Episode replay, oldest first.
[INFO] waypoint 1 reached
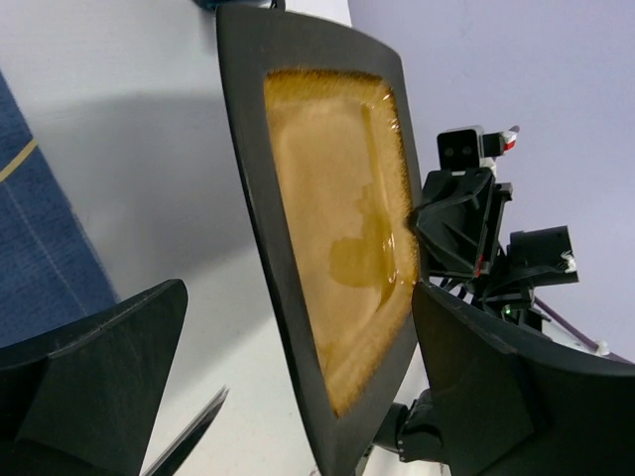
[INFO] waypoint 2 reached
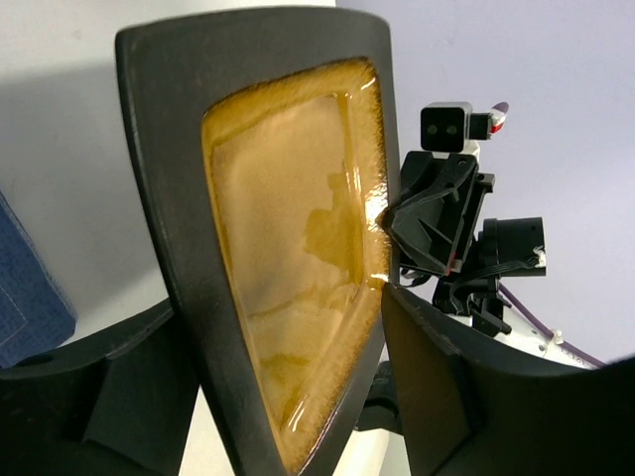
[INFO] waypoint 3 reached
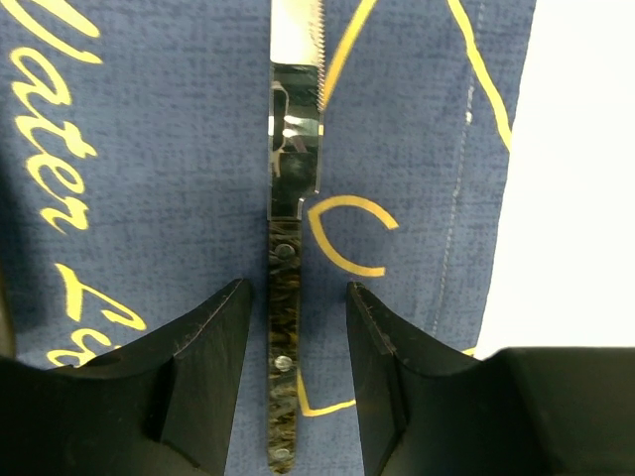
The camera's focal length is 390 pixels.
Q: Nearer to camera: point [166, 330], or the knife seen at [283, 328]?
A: point [166, 330]
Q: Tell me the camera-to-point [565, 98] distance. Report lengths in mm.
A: about 151 mm
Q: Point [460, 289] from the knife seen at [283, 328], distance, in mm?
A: about 77 mm
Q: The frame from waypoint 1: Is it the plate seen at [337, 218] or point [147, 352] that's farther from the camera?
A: the plate seen at [337, 218]
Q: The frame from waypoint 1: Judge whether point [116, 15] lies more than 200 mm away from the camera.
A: yes
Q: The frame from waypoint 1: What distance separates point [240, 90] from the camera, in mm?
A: about 122 mm
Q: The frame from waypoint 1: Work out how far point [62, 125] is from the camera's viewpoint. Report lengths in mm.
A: about 219 mm
